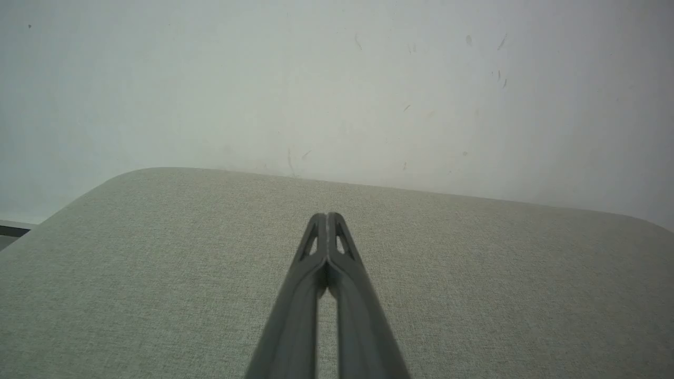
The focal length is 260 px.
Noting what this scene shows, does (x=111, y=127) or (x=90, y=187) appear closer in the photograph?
(x=111, y=127)

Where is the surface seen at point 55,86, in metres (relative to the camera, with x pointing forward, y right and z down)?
(0.527, -0.602, -0.207)

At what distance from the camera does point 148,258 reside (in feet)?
0.852

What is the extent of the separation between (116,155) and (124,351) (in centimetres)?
59.0

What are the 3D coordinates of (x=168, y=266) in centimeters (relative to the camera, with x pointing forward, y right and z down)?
(25.2, -16.3, 8.2)

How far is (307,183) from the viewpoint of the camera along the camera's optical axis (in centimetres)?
44.2

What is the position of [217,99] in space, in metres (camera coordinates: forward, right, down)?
(0.535, -0.244, -0.171)

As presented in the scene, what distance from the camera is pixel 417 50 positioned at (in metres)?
0.478

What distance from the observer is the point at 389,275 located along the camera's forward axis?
0.262m

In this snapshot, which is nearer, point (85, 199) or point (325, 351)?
point (325, 351)

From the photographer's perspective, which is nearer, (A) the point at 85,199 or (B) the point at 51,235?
(B) the point at 51,235

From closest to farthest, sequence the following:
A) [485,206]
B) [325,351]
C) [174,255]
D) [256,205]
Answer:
1. [325,351]
2. [174,255]
3. [256,205]
4. [485,206]

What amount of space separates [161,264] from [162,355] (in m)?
0.095

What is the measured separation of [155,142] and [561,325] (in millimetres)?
747

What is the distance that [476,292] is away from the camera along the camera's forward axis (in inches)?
9.99

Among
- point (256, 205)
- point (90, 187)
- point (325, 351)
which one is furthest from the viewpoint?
point (90, 187)

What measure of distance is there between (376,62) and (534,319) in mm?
451

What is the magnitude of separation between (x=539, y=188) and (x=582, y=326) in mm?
475

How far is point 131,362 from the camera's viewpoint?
179 mm

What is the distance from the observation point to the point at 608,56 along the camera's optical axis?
46.5 centimetres

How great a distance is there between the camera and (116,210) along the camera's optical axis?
334mm

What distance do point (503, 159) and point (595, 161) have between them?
8.64 inches

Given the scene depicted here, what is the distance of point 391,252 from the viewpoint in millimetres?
292
